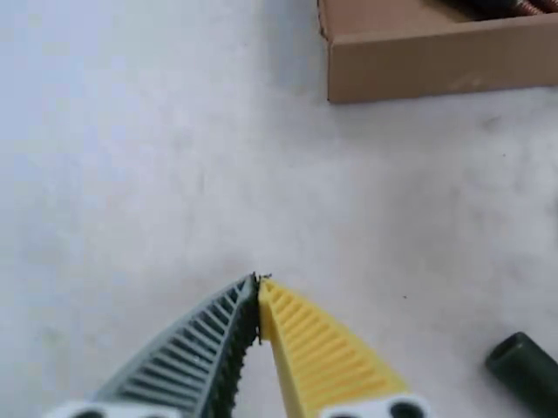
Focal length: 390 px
**Estimate depth: the loose sleeve at pixel (527,370).
A. 262 mm
B. 131 mm**
B. 131 mm

**Estimate depth: point (309,115).
A. 134 mm
B. 93 mm
C. 193 mm
D. 278 mm**
C. 193 mm

**Estimate depth: point (312,357).
A. 94 mm
B. 52 mm**
A. 94 mm

**Estimate depth: point (269,332).
A. 417 mm
B. 61 mm
C. 115 mm
D. 219 mm**
C. 115 mm

**Estimate depth: point (490,324).
A. 150 mm
B. 312 mm
C. 35 mm
D. 72 mm**
A. 150 mm

**Estimate depth: point (12,127).
A. 207 mm
B. 128 mm**
A. 207 mm

